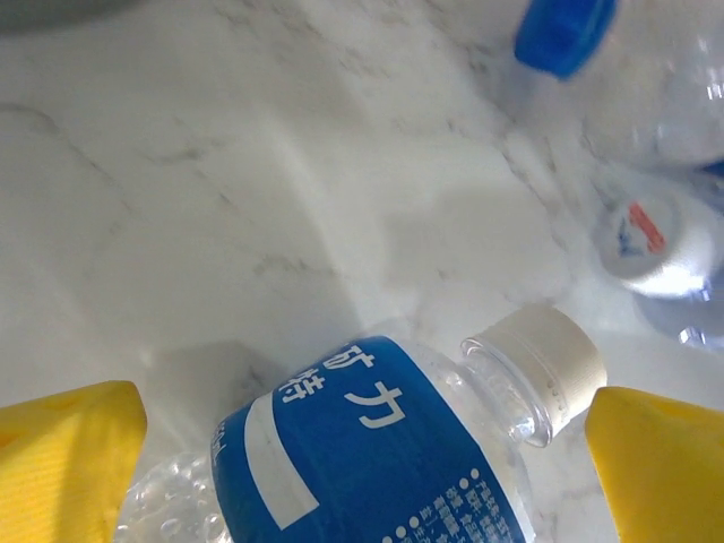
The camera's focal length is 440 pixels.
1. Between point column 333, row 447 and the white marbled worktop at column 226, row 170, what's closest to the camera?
Point column 333, row 447.
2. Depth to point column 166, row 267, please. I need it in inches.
~4.9 in.
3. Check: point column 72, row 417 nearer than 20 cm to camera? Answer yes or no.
Yes.
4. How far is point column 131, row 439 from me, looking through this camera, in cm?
~9.2 cm.
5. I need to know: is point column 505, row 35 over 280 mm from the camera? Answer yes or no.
No.
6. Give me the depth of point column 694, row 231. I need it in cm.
~12.5 cm.
